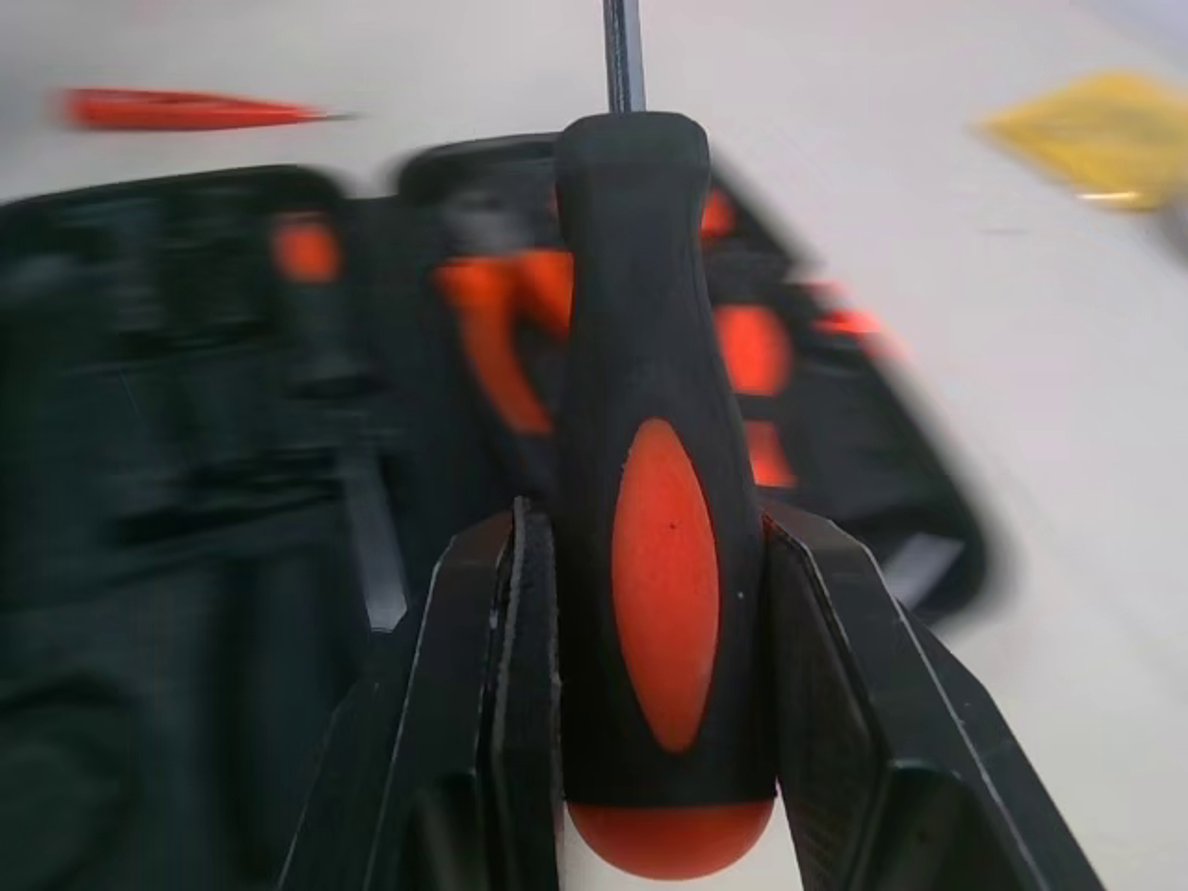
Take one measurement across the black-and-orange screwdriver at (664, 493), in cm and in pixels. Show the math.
Real size ≈ 2.2 cm
Endpoints: (560, 499), (754, 489)
Size in the image = √((754 − 560)² + (499 − 489)²) = 194 px
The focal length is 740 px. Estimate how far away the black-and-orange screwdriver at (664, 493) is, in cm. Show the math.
Distance = focal length × real size / size in the image = 740 × 2.2 / 194 = 8.4 cm
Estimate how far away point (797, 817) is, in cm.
7.1
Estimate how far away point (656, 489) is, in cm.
7.8
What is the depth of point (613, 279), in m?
0.093
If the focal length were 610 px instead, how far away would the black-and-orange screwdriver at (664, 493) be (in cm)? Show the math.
Distance = focal length × real size / size in the image = 610 × 2.2 / 194 = 6.9 cm
